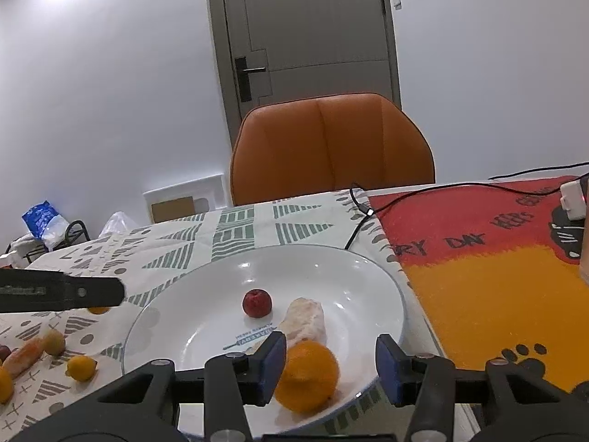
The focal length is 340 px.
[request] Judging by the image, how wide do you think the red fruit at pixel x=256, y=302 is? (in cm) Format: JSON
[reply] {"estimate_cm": 2.5}
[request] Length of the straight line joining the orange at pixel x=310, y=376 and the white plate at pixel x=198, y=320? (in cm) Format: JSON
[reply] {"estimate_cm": 14.1}
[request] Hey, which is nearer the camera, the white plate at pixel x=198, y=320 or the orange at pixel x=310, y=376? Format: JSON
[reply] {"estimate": "orange"}
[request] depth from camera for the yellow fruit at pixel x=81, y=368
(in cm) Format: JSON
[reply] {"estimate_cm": 22.5}
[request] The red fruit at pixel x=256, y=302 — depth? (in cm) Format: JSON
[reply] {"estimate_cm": 27.7}
